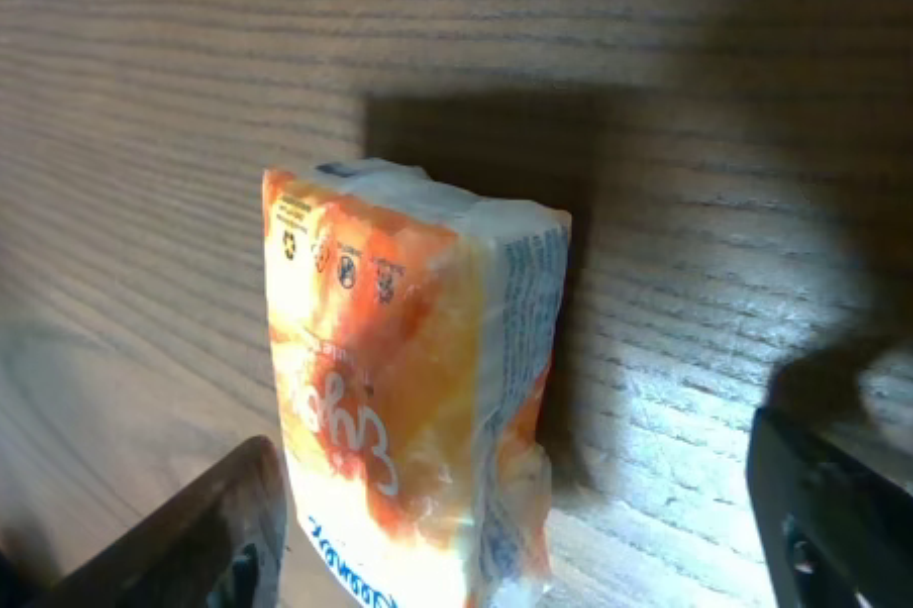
**If I wanted my jaws lined up with the yellow snack bag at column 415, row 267, how far would I slide sideways? Measure in cm. Round it.**
Left 1 centimetre

**Up or down, in the image from the gripper's camera, to point the fingers at the yellow snack bag?**
Up

**How far away does the yellow snack bag sit from the point where this was shot? Measure in cm. Round it.**
Roughly 8 centimetres

